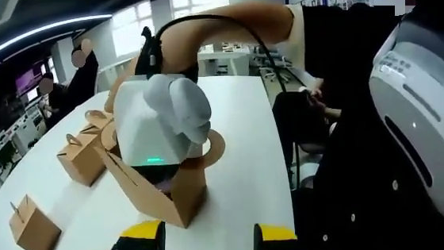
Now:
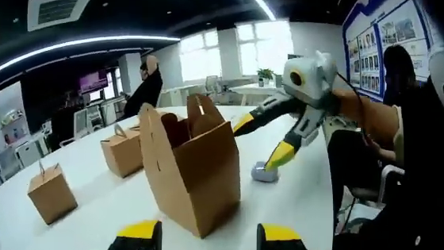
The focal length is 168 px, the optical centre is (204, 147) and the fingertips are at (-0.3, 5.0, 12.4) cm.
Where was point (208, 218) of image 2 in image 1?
[186, 211]
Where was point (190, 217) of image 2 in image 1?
[173, 215]
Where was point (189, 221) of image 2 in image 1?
[172, 217]
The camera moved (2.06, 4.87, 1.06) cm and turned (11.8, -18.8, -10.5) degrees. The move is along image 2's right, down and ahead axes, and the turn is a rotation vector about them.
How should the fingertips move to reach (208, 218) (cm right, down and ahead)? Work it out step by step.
Match in image 1: (186, 211)
Lens distortion: small
Corrected for the turn = (186, 211) rotated by (-11.8, 18.8, 10.5) degrees = (226, 256)
Disparity in y = 256 - 218 = 38 px
Pixels from centre = 256 - 147 = 109 px
Depth = (focal length × move down - pixels from centre × move ahead) / disparity = (168 × 4.87 - 109 × 1.06) / 38 = (818.16 - 115.54) / 38 = 702.62 / 38 = 18.5 cm
Right of the camera ≈ 0.4 cm
Down from the camera ≈ 8.3 cm
From the fingertips = (right, down, depth) - fingertips = (0.4, 8.3, 18.5) - (-0.3, 5.0, 12.4) = (0.7, 3.3, 6.1) cm
Between the fingers? no
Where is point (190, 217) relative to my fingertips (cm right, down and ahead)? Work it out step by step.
Match in image 1: (173, 215)
Lens distortion: small
Corrected for the turn = (173, 215) rotated by (-11.8, 18.8, 10.5) degrees = (212, 255)
Disparity in y = 255 - 217 = 38 px
Pixels from centre = 255 - 147 = 108 px
Depth = (focal length × move down - pixels from centre × move ahead) / disparity = (168 × 4.87 - 108 × 1.06) / 38 = (818.16 - 114.48) / 38 = 703.68 / 38 = 18.5 cm
Right of the camera ≈ -1.7 cm
Down from the camera ≈ 8.1 cm
From the fingertips = (right, down, depth) - fingertips = (-1.7, 8.1, 18.5) - (-0.3, 5.0, 12.4) = (-1.4, 3.1, 6.1) cm
Between the fingers? no
